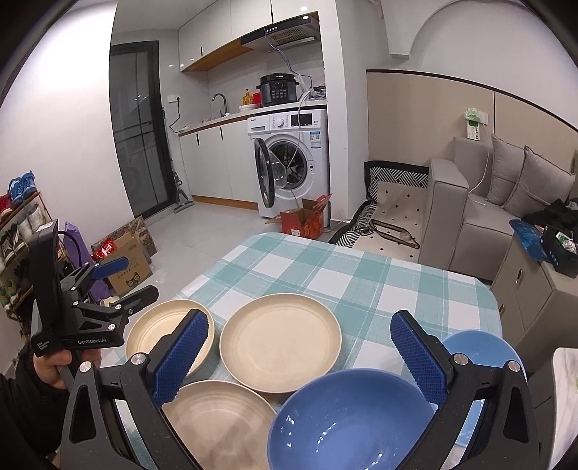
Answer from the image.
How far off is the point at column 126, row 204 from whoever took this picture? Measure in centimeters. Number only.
127.1
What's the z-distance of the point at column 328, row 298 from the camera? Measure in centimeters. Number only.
43.4
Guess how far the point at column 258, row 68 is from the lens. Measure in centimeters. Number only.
168.0
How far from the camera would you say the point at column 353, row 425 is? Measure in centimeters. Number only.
20.6
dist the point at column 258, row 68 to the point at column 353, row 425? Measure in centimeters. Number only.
260.5
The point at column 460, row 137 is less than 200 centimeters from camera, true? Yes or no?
Yes
